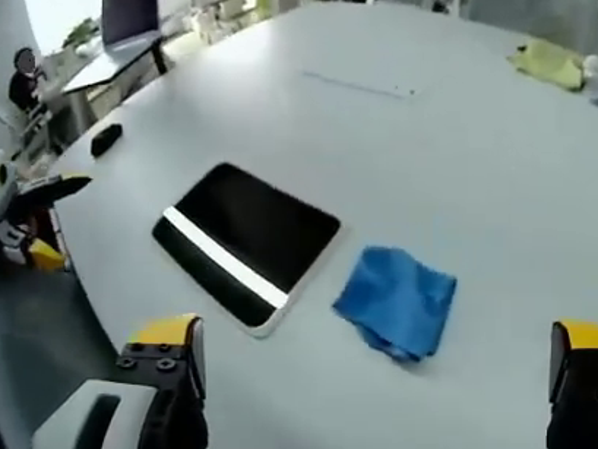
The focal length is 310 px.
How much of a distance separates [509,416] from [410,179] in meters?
0.305

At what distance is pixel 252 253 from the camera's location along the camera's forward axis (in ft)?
1.149

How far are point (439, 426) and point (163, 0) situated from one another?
5.529 metres

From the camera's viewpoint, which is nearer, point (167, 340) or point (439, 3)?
point (167, 340)

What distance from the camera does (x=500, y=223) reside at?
0.307 m

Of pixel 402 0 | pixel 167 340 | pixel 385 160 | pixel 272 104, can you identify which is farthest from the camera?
pixel 402 0

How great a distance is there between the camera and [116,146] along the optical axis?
1.945 ft

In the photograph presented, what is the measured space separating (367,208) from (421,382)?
0.209 metres

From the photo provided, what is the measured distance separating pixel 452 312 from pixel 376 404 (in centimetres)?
11.5

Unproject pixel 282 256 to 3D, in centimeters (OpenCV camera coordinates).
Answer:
(-1.8, 3.5, 34.0)

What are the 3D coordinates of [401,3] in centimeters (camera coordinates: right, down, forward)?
(66.5, -157.3, 169.9)

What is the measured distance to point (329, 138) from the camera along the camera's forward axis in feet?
1.500

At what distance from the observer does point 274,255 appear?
34.3 centimetres

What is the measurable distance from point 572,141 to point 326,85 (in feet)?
1.571

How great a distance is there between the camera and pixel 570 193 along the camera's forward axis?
11.79 inches

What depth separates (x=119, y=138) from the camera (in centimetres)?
61.7

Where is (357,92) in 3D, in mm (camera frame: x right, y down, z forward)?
(103, -243, 527)

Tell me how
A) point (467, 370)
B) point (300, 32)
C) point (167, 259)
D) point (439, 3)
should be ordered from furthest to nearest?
point (439, 3)
point (300, 32)
point (167, 259)
point (467, 370)

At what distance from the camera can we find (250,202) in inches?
15.71

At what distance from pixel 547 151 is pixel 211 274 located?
507mm

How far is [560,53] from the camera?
0.520m

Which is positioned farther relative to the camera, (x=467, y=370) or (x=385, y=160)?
(x=385, y=160)
